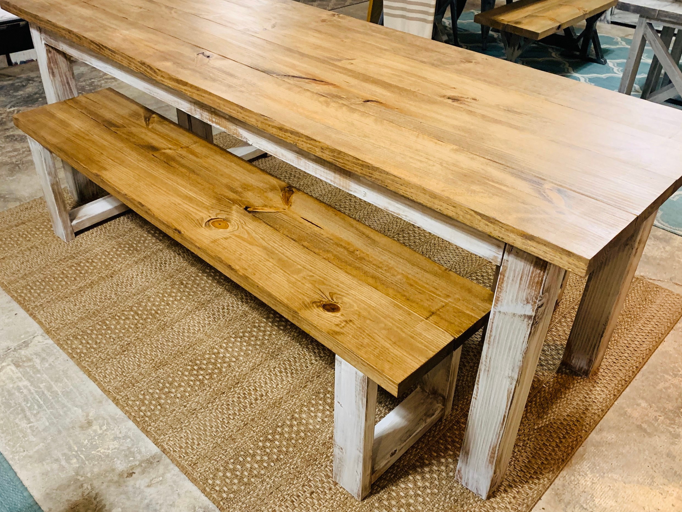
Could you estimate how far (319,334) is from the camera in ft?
4.13

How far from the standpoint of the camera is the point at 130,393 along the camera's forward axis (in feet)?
5.79

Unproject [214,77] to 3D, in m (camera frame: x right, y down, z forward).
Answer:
(-0.33, -0.46, 1.57)

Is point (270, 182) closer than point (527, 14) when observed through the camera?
Yes

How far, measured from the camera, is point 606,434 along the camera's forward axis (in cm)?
169

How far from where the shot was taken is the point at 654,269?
7.62 ft

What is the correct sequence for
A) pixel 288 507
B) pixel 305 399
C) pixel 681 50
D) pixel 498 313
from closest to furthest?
pixel 498 313
pixel 288 507
pixel 305 399
pixel 681 50

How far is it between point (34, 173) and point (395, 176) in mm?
2283

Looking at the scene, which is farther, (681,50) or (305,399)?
(681,50)

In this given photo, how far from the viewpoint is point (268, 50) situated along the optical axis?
5.78ft

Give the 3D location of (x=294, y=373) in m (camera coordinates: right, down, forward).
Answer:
(-0.14, 0.35, 1.84)

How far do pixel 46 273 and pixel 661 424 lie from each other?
2051mm

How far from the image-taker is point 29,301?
82.0 inches

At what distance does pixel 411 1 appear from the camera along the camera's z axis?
3.36m

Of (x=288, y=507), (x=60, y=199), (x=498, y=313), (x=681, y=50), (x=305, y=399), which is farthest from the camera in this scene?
(x=681, y=50)

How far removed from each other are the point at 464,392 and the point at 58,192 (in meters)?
1.59

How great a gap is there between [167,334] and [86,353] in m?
0.24

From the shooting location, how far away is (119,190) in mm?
1723

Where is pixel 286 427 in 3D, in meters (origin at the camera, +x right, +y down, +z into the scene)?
(-0.15, 0.47, 1.68)

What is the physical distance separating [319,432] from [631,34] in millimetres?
4434

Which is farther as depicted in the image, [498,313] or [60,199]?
[60,199]

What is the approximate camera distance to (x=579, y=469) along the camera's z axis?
5.24 ft

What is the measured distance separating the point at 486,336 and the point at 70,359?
1289 mm
